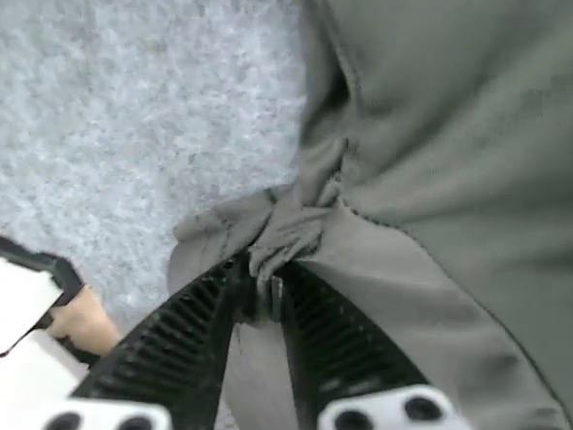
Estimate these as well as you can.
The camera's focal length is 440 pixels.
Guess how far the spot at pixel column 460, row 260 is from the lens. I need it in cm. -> 11.1cm.
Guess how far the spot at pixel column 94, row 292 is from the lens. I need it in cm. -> 15.0cm.
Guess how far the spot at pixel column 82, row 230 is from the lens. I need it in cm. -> 13.5cm.
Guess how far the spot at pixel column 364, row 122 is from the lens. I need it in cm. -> 10.0cm.
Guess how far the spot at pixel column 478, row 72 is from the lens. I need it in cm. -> 8.9cm.
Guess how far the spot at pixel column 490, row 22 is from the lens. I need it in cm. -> 8.3cm.
